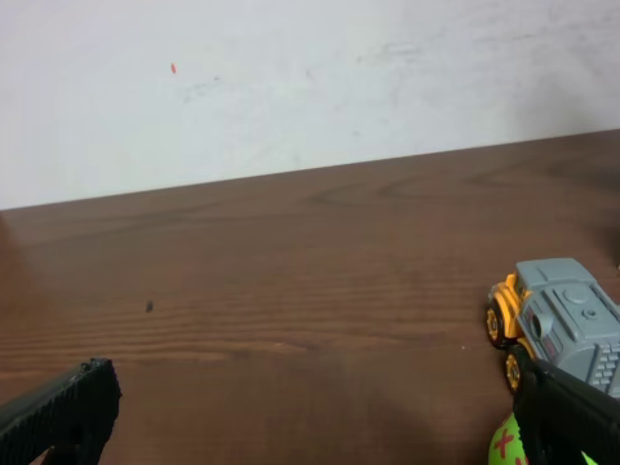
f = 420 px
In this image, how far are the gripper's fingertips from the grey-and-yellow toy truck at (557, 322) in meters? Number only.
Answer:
0.189
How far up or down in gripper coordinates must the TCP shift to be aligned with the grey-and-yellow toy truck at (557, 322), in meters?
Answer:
down: 0.071
